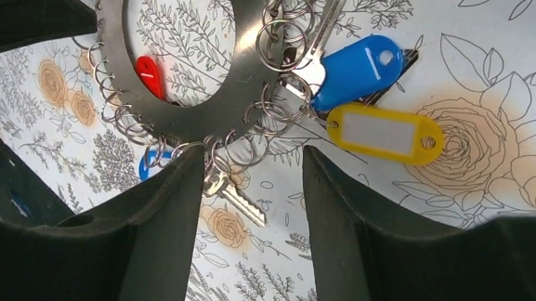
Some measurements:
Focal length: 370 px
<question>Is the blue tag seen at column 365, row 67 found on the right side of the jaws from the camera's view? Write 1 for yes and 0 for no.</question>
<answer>1</answer>
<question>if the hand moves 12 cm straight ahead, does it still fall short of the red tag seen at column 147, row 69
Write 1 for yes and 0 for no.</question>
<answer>0</answer>
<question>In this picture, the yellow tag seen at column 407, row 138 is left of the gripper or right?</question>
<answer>right</answer>
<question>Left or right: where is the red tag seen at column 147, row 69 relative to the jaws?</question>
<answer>left</answer>
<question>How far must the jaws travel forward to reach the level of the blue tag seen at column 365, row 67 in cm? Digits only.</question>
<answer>2.9</answer>
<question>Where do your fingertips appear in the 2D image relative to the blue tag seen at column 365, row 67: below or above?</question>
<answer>below</answer>
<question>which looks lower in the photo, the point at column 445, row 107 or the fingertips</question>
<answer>the fingertips</answer>
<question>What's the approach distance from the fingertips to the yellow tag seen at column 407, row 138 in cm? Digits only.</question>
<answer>0.7</answer>
